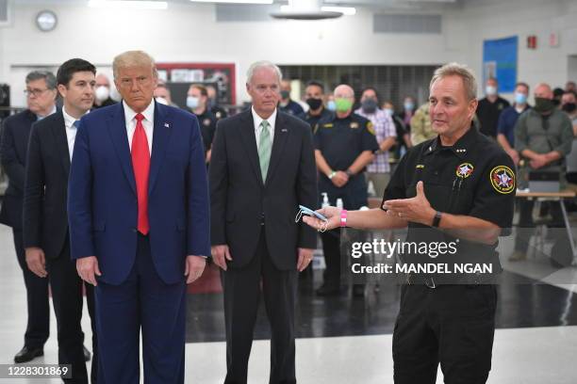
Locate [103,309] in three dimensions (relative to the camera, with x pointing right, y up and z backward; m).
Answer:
(-0.73, -0.46, -3.28)

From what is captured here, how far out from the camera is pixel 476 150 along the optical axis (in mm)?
2672

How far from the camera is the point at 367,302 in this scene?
20.7 feet

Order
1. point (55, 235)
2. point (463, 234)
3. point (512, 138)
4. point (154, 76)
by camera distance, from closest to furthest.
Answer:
point (463, 234) < point (154, 76) < point (55, 235) < point (512, 138)

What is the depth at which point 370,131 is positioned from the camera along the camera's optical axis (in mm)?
6957

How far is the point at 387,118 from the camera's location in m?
9.44

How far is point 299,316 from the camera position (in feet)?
19.7

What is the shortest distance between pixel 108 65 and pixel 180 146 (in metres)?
13.5

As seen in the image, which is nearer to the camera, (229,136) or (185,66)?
(229,136)

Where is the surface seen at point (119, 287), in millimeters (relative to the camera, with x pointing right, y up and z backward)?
(-665, -376, -3252)

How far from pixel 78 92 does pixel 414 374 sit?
217 cm

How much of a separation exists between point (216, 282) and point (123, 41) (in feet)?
33.7

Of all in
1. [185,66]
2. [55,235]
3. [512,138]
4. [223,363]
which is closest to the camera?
[55,235]

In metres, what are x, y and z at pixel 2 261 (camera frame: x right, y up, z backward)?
(-2.94, -0.71, -8.50)

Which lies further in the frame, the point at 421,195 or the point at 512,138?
the point at 512,138

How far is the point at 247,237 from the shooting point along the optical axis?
399 centimetres

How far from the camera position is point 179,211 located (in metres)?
3.31

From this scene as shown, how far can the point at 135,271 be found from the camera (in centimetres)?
325

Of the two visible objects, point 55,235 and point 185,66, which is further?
point 185,66

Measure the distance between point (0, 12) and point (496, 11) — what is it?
10744 mm

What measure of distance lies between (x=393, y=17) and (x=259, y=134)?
47.2 feet

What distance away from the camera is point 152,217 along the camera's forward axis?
10.6ft

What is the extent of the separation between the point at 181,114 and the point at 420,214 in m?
1.20
